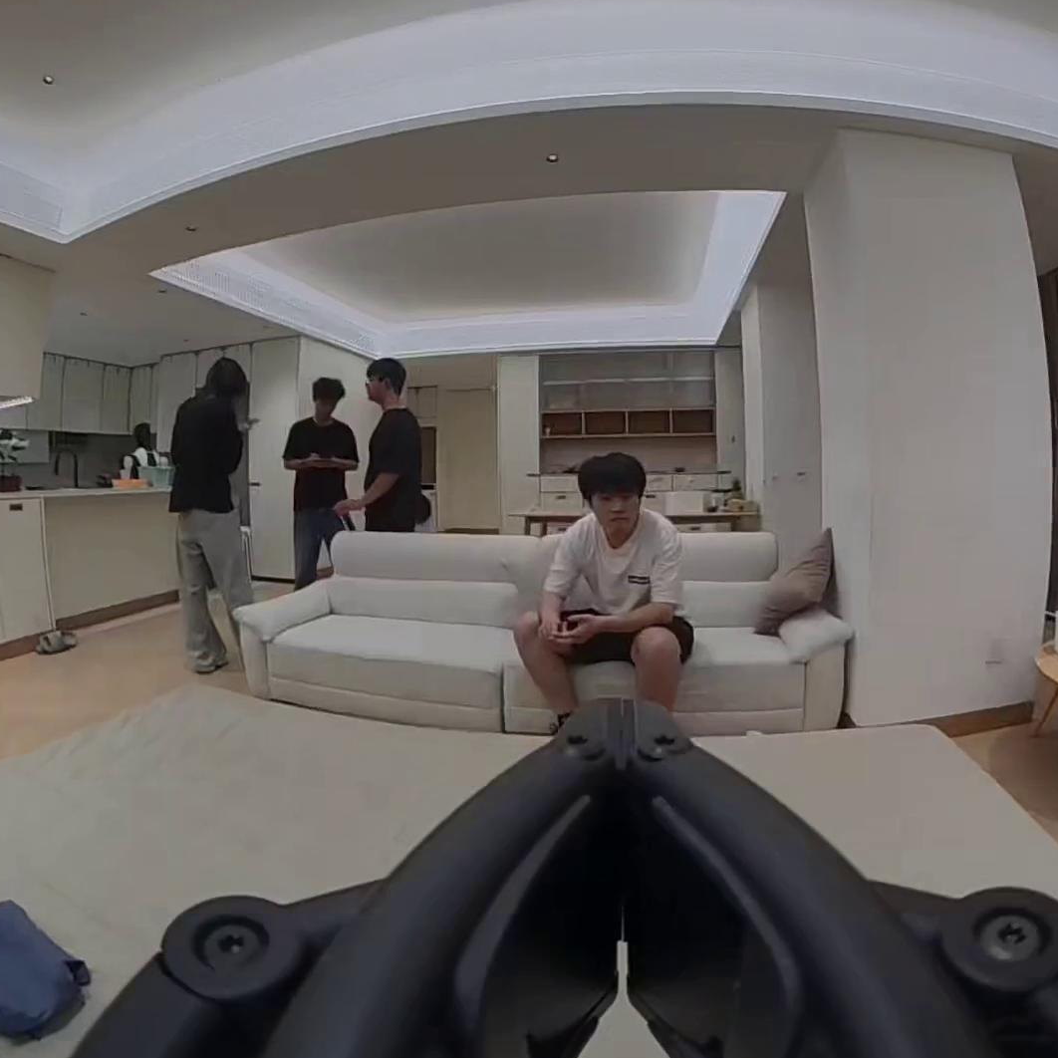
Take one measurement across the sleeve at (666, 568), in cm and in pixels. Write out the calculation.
True size ≈ 26.3 cm
Endpoints: (666, 527), (666, 604)
Apparent size = 604 − 527 = 77 px
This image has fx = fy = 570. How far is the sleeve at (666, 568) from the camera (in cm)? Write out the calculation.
Depth = focal length × true size ÷ apparent size = 570 × 26.3 ÷ 77 = 194.7 cm
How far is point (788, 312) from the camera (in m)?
3.872
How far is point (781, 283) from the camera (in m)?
3.855
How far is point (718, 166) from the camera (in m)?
2.222
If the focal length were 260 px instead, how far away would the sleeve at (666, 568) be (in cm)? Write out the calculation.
Depth = focal length × true size ÷ apparent size = 260 × 26.3 ÷ 77 = 88.8 cm
